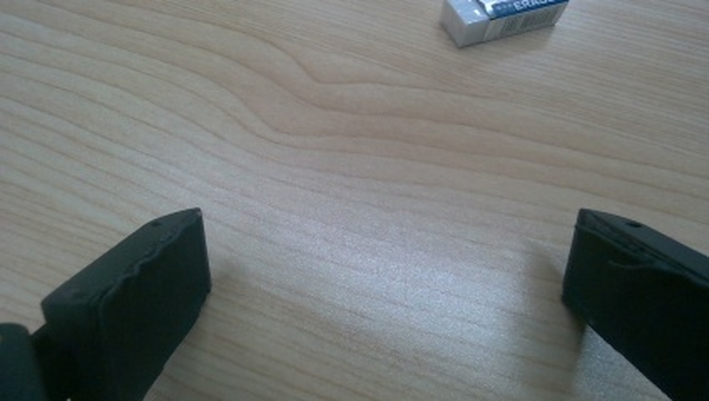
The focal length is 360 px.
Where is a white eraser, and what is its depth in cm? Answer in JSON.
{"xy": [479, 20], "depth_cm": 12.8}
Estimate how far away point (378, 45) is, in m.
0.14
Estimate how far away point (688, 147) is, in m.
0.12
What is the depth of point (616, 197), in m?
0.11
